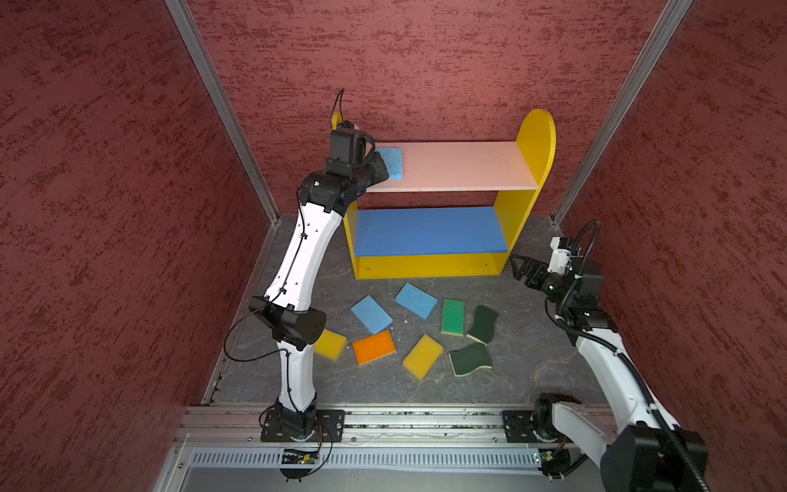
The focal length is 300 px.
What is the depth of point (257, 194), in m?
1.156
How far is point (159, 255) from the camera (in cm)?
68.5
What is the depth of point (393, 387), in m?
0.824
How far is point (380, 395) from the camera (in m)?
0.811
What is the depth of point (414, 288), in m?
1.007
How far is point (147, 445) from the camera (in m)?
0.662
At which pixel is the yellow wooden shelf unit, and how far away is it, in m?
(437, 206), 1.236 m
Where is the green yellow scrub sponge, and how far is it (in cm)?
(453, 316), 93.9 cm
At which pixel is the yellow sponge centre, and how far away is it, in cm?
(424, 356), 86.4 cm
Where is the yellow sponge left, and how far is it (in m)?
(330, 345), 0.877 m
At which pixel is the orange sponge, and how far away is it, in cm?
(374, 347), 87.7 cm
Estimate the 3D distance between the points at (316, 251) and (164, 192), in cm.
47.8
